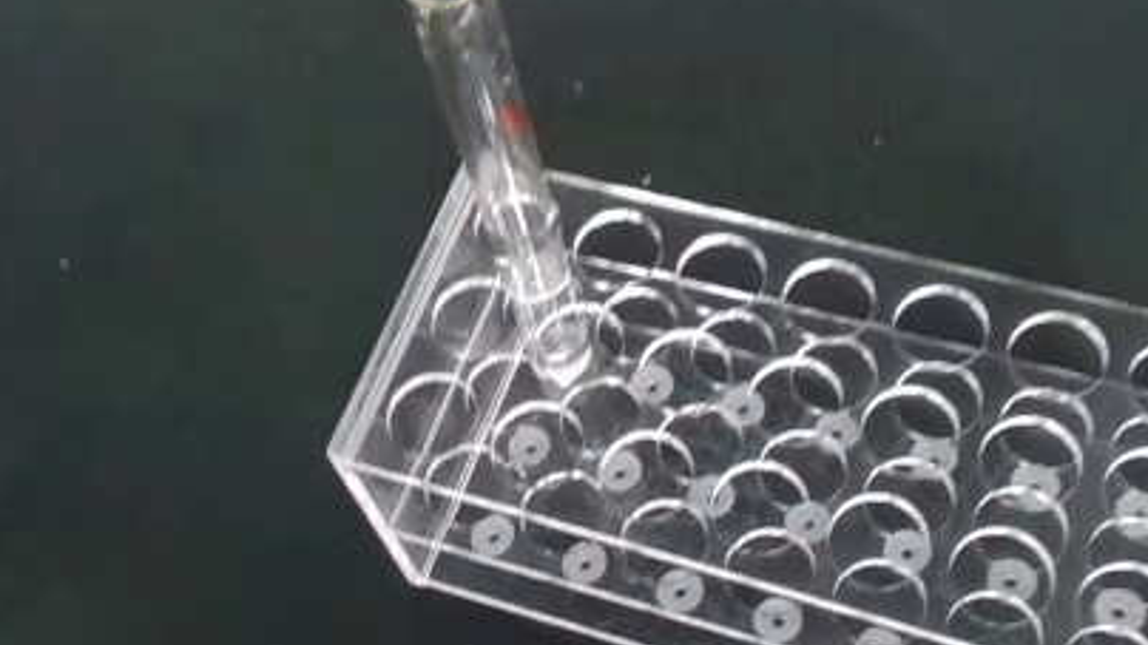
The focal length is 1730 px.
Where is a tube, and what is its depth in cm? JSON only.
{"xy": [490, 132], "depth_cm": 34.6}
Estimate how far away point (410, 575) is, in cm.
41.4
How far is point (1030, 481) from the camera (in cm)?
40.7
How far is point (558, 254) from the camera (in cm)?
39.1
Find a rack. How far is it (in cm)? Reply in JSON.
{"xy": [976, 538], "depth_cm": 40.2}
